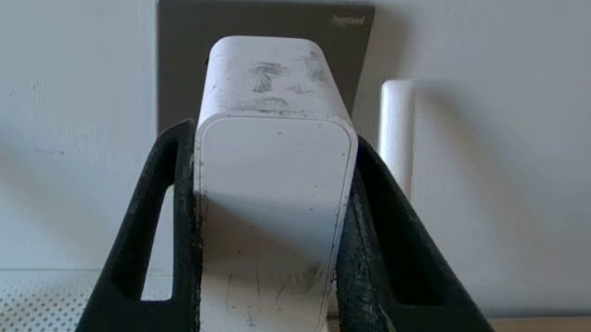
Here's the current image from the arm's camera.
So how far away from us is the adapter near (273, 189) in this picture?
a. 17.7 cm b. 10.1 cm

b. 10.1 cm

what is distance of the socket near (181, 49) to the camera
a. 12.3 cm b. 21.4 cm

b. 21.4 cm

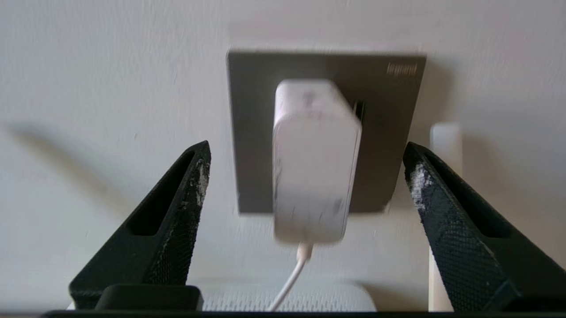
So how far away from us is the wall socket near (384, 133) in this picture?
a. 30.7 cm b. 14.1 cm

b. 14.1 cm

what is distance of the adapter near (314, 164) to the camera
a. 16.9 cm b. 9.8 cm

b. 9.8 cm

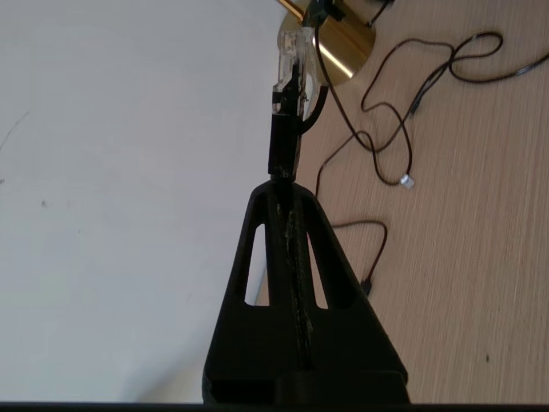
So how far away from us is the desk near (484, 257) in this picture?
a. 75.9 cm b. 107.4 cm c. 53.7 cm d. 37.9 cm

d. 37.9 cm

what is distance of the point at (524, 375) to the camera
a. 20.1 cm b. 32.3 cm

b. 32.3 cm

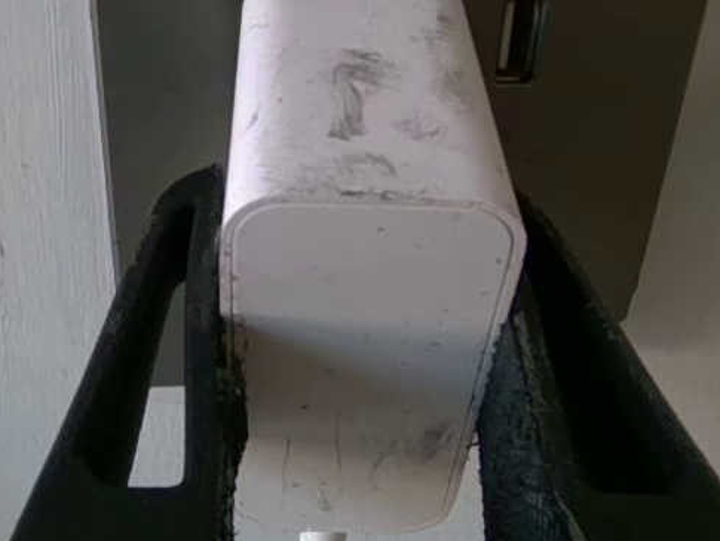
So how far away from us is the point at (23, 419) in this picture?
a. 17.4 cm b. 35.4 cm c. 24.8 cm d. 12.2 cm

a. 17.4 cm

what is distance of the point at (365, 219) to the camera
a. 4.5 cm b. 19.7 cm c. 41.4 cm d. 9.4 cm

d. 9.4 cm

